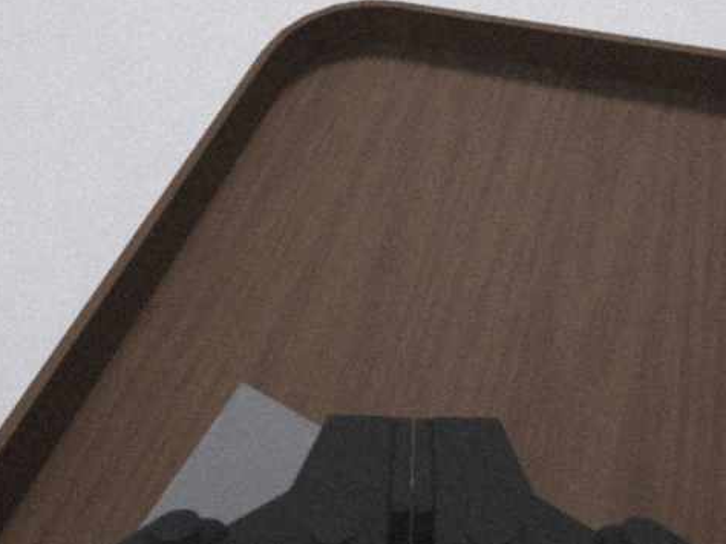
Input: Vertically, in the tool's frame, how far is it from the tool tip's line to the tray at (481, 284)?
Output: Up 0.4 centimeters
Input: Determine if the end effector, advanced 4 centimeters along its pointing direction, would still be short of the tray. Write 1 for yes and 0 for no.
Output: 1
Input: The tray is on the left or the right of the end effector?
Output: Right
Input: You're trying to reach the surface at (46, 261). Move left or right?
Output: Left
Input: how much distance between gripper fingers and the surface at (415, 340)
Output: 5.8 centimeters
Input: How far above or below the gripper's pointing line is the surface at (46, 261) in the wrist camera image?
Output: Up 0.5 centimeters
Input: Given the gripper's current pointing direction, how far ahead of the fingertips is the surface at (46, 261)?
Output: 8.4 centimeters
